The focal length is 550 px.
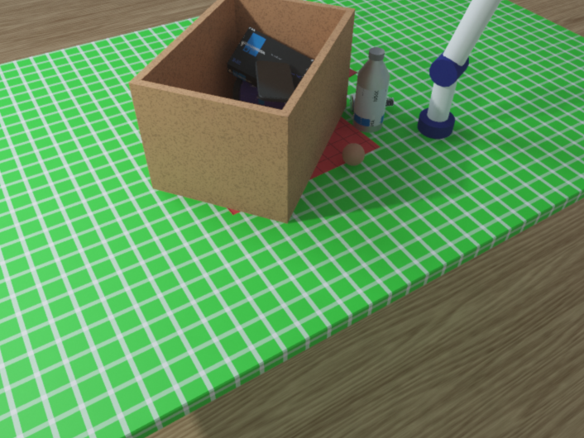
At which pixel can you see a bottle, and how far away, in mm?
(371, 92), 1052 mm

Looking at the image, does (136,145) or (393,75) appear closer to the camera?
(136,145)

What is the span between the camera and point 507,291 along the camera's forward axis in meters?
1.866

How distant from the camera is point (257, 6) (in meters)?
1.080

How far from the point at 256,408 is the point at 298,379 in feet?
0.494

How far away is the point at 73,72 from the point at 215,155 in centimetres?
60.0

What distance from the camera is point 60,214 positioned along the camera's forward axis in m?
0.945

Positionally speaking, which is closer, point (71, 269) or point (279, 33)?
point (71, 269)

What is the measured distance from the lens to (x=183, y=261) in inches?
34.41

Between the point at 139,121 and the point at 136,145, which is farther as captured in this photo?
the point at 136,145

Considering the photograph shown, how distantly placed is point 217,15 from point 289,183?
39.1 cm

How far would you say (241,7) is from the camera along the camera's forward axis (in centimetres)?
109.5

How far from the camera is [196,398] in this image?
714mm

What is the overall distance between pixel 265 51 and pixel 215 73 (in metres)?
0.111

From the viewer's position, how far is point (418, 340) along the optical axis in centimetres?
172.9

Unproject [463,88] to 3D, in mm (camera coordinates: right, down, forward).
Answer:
(394, -299, 1241)

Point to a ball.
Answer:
(353,154)

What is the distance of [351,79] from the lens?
4.145 ft

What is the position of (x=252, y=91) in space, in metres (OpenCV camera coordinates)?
(-0.081, -0.264, 1.121)

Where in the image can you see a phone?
[274,81]
